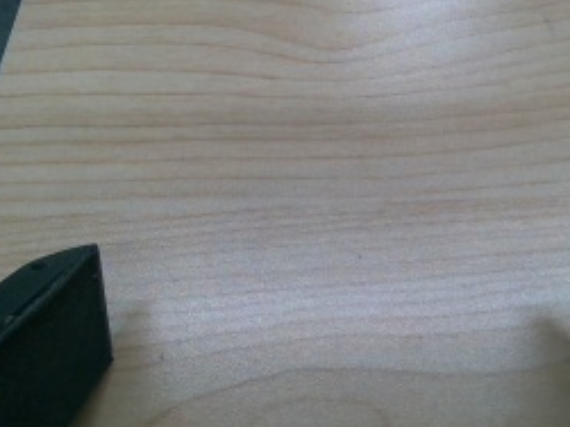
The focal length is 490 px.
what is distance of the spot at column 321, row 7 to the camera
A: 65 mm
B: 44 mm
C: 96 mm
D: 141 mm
D
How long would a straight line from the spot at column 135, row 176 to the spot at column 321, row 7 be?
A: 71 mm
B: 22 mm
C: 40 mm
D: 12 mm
A
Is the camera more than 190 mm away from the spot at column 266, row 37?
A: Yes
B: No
B
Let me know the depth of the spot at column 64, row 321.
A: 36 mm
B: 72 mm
B
